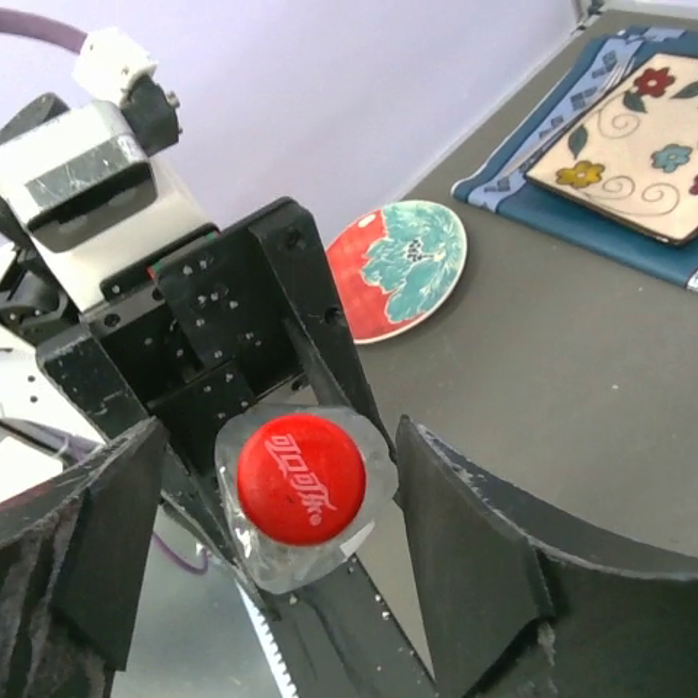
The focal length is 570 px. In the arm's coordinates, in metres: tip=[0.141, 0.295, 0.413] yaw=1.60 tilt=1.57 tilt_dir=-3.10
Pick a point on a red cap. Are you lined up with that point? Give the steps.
Red cap: pixel (300, 466)
Where the gripper would land, going straight down: (574, 679)
Error right in the image ~ 0.013 m, ignoring height (the point only appears left of the landing spot because of the viewpoint)
Error up in the image ~ -0.020 m, ignoring height (the point only appears above the landing spot because of the viewpoint)
Image right, in the arm's axes = (cos(yaw), sin(yaw)) = (cos(1.60), sin(1.60)) = (-0.029, 1.000)
Image up, in the arm's axes = (-sin(yaw), cos(yaw)) = (-1.000, -0.029)
Move = error right * image right + error up * image up = 0.013 * (-0.029, 1.000) + (-0.020) * (-1.000, -0.029) = (0.020, 0.014) m
New position = tip + move = (0.141, 0.295) + (0.020, 0.014) = (0.161, 0.309) m
Distance to move = sqrt(0.020**2 + 0.014**2) = 0.024 m
Lined up (within 0.02 m)? 0.024 >= 0.02, so no
